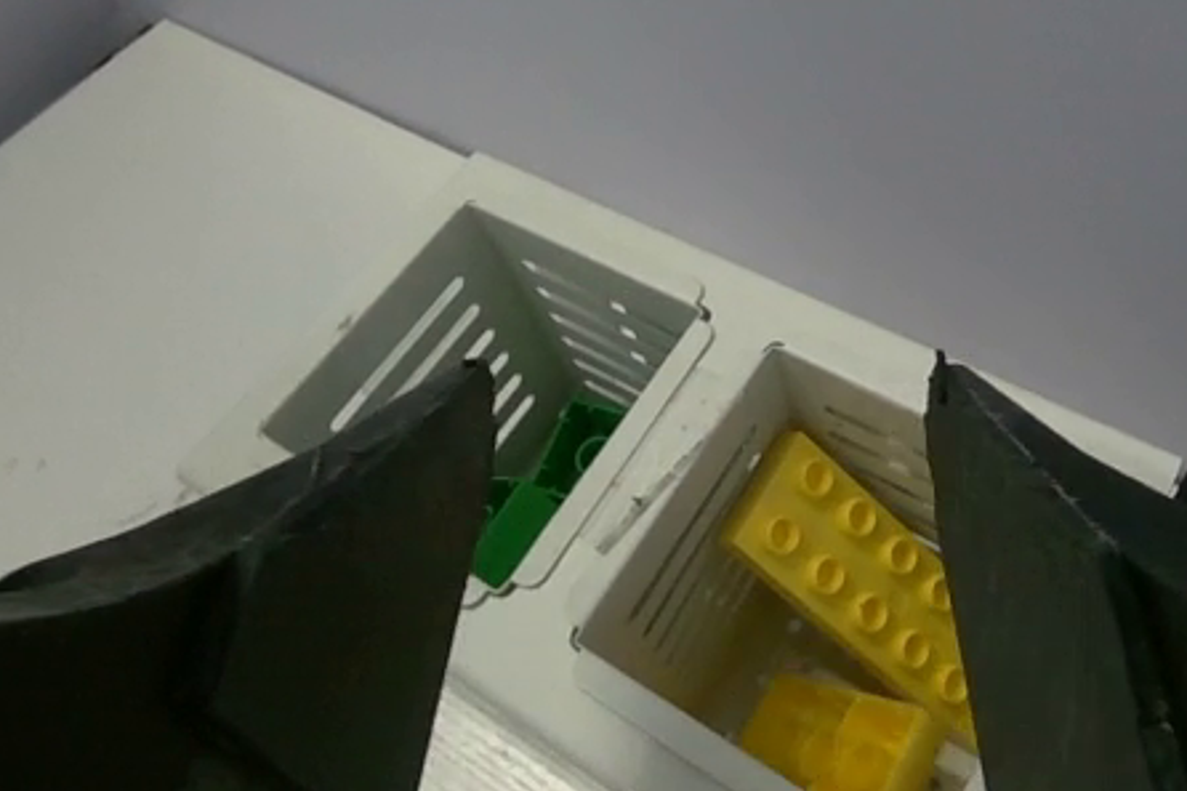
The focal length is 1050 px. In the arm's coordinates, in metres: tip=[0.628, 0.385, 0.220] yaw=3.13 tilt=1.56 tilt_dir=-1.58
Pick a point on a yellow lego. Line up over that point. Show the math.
Yellow lego: pixel (807, 528)
Spot straight below the gripper: (797, 705)
Offset right in the image ≈ 0.007 m
Offset up in the image ≈ 0.027 m
Image right, in the arm's axes = (cos(yaw), sin(yaw)) = (cos(3.13), sin(3.13)) = (-1.000, 0.012)
Image up, in the arm's axes = (-sin(yaw), cos(yaw)) = (-0.012, -1.000)
Move = offset right · image right + offset up · image up = 0.007 · (-1.000, 0.012) + 0.027 · (-0.012, -1.000) = (-0.007, -0.027) m
Target = tip + move = (0.628, 0.385) + (-0.007, -0.027) = (0.621, 0.358) m
Distance to move = √((-0.007)² + (-0.027)²) = 0.028 m
Lined up before moving (within 0.02 m)? 0.028 ≥ 0.02, so no
